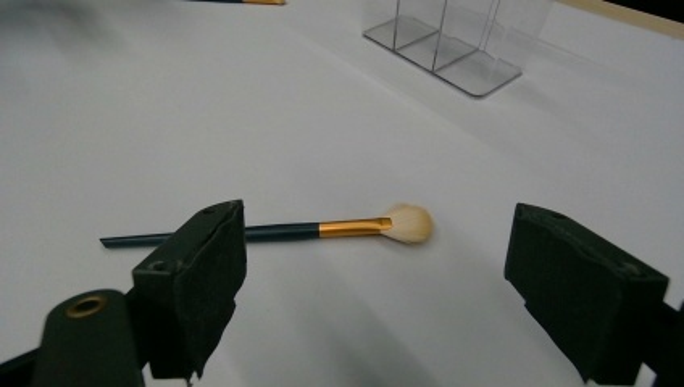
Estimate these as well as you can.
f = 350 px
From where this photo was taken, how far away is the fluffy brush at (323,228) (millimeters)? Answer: 170 millimeters
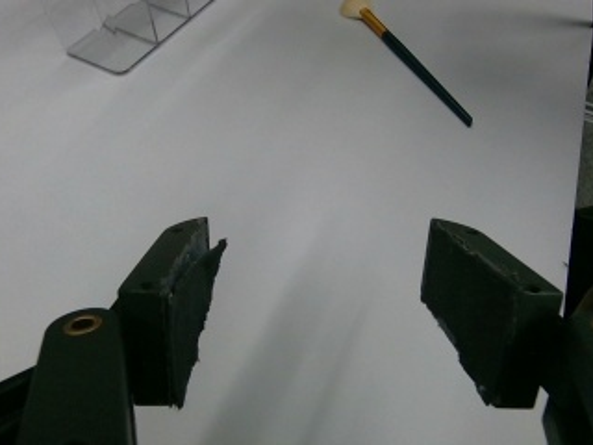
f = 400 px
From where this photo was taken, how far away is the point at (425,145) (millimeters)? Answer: 265 millimeters
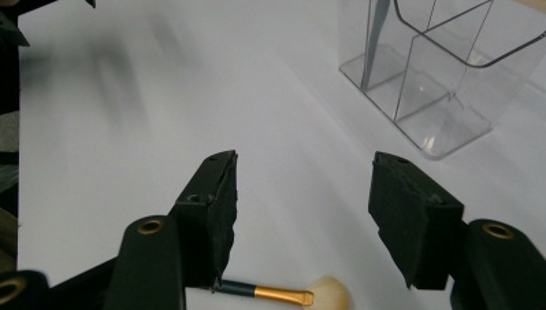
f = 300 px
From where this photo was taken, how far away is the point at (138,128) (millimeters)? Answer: 287 millimeters
